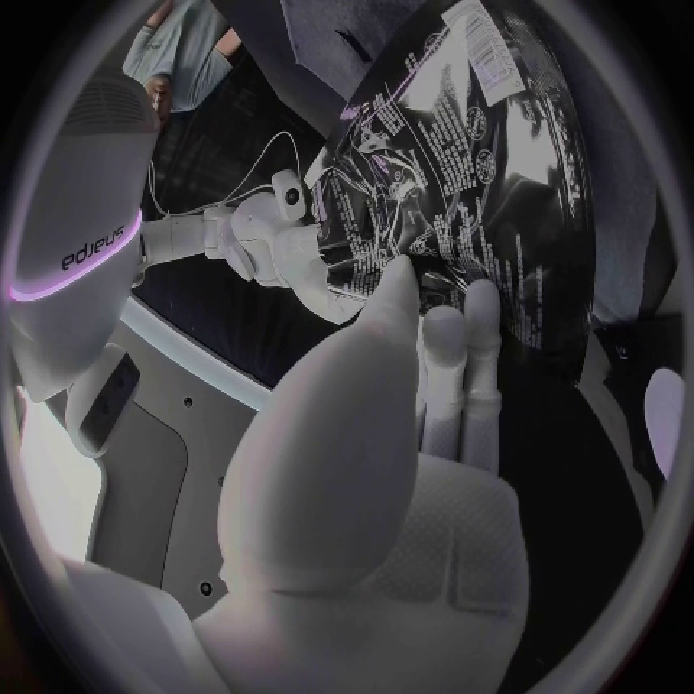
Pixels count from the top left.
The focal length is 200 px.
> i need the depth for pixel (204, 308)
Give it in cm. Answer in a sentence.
The z-distance from the camera to pixel (204, 308) is 137.1 cm.
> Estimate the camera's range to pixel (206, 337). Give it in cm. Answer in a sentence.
The distance from the camera to pixel (206, 337) is 147.4 cm.
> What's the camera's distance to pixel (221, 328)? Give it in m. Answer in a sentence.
The depth of pixel (221, 328) is 1.476 m.
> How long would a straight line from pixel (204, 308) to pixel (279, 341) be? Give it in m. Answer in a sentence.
A straight line from pixel (204, 308) to pixel (279, 341) would be 0.705 m long.
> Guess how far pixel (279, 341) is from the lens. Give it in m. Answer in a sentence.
Pixel (279, 341) has a depth from the camera of 1.636 m.
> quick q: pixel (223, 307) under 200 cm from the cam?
Yes.
